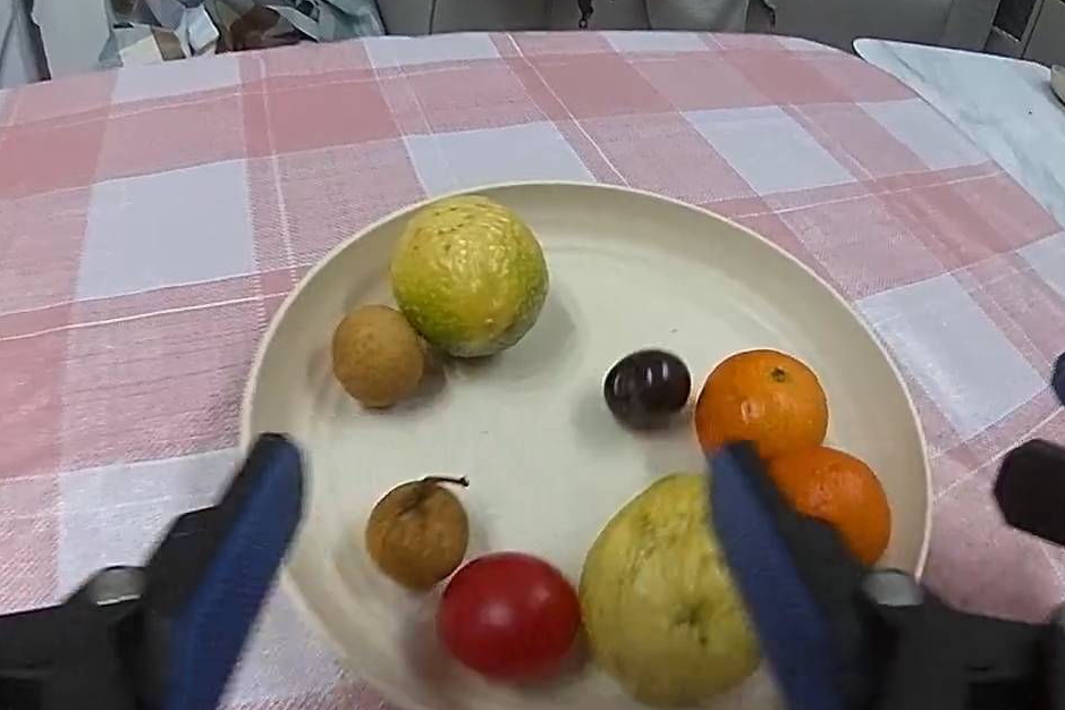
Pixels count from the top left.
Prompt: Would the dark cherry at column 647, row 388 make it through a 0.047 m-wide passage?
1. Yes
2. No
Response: 1. Yes

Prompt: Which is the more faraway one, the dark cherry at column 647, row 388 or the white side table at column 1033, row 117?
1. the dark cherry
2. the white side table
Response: 2. the white side table

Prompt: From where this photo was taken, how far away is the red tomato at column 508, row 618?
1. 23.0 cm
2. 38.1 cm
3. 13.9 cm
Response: 3. 13.9 cm

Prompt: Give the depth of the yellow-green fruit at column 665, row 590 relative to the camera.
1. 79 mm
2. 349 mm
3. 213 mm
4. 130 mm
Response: 4. 130 mm

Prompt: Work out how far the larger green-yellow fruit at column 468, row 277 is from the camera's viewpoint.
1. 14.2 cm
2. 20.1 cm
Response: 2. 20.1 cm

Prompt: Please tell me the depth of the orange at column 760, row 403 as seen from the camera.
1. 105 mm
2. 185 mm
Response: 2. 185 mm

